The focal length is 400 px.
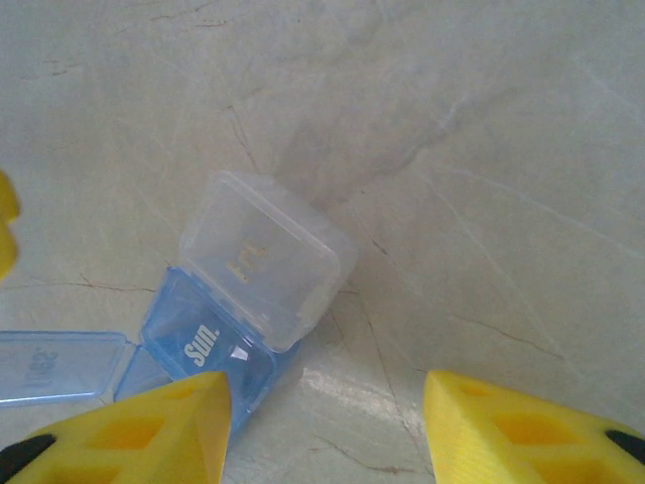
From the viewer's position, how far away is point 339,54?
0.100 m

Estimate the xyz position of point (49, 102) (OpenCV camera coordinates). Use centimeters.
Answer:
(-10.3, -5.4, 15.0)

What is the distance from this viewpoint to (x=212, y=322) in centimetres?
10.1

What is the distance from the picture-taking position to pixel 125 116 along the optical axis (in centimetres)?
13.4

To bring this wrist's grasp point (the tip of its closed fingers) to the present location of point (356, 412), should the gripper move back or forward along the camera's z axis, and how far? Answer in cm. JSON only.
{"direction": "forward", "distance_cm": 1.7}

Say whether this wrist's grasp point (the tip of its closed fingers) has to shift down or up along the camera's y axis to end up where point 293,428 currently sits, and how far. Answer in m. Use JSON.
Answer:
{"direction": "down", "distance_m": 0.021}

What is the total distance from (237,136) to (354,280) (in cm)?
5.4

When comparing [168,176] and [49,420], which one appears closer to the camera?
[168,176]

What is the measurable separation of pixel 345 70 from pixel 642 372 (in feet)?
0.311

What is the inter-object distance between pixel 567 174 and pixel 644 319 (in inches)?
1.30

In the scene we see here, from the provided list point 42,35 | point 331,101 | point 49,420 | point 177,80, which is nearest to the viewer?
point 331,101

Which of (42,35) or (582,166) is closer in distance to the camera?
(582,166)

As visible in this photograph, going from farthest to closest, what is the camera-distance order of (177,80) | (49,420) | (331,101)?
(49,420) → (177,80) → (331,101)

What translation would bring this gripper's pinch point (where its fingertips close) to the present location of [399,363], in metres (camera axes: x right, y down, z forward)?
(0.020, -0.004, 0.010)

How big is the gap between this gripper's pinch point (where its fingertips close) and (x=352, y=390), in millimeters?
20

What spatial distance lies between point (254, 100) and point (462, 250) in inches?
2.74

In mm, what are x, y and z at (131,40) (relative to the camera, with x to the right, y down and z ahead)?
(-61, -67, 129)

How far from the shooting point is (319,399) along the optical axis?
0.376ft

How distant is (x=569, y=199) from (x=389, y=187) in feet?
0.128

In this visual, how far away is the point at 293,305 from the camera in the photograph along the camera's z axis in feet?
0.303

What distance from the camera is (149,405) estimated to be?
7.3 cm

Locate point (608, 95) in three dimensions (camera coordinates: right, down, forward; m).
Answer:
(0.058, -0.030, 0.078)

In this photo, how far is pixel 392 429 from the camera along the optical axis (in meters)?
0.106

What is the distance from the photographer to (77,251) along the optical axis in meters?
0.154

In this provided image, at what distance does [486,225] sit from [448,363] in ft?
0.115

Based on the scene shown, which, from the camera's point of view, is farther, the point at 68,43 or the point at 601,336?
the point at 68,43

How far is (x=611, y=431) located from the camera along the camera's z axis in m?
0.063
